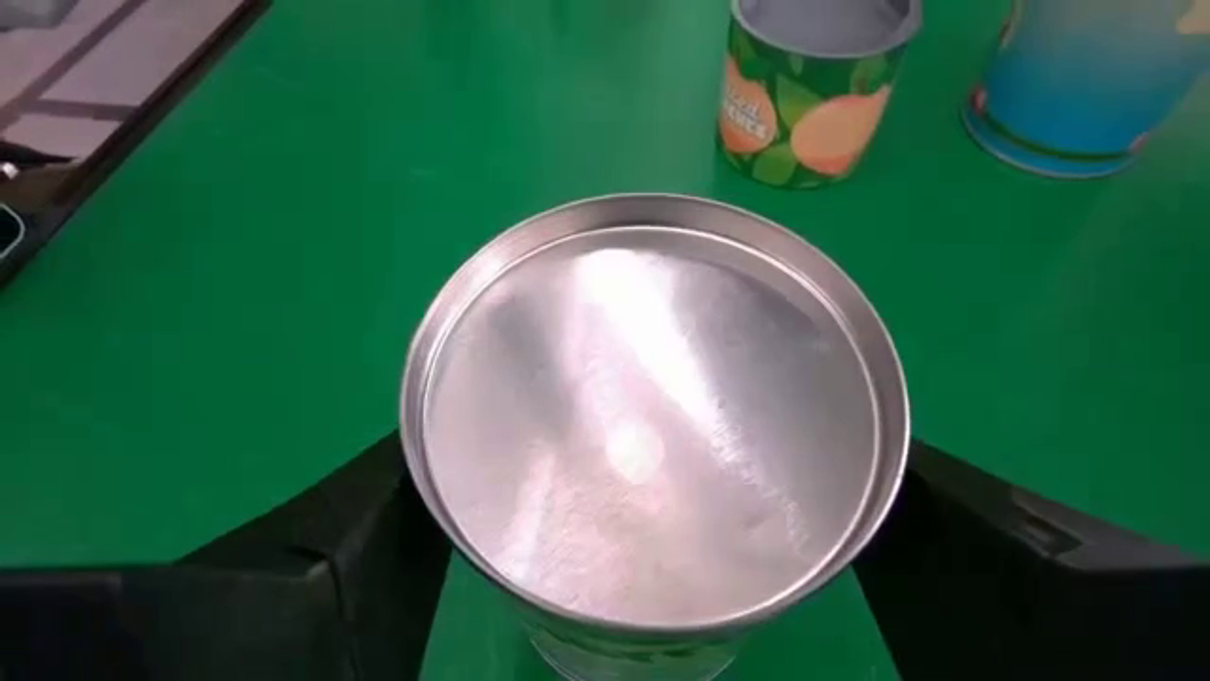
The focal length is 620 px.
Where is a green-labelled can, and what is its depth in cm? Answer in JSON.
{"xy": [813, 48], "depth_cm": 21.0}
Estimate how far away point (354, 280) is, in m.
0.228
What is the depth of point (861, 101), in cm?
21.2
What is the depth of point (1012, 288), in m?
0.213
